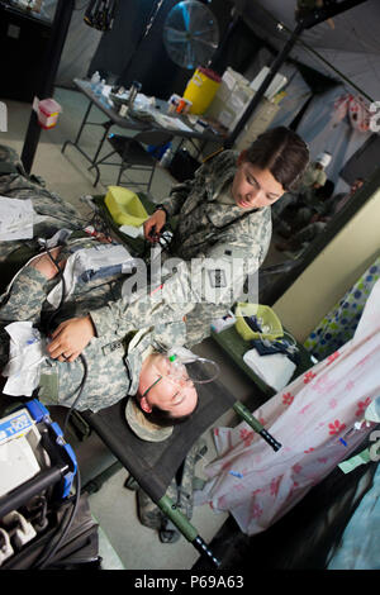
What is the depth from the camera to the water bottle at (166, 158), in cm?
466.0
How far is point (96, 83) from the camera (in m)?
4.14
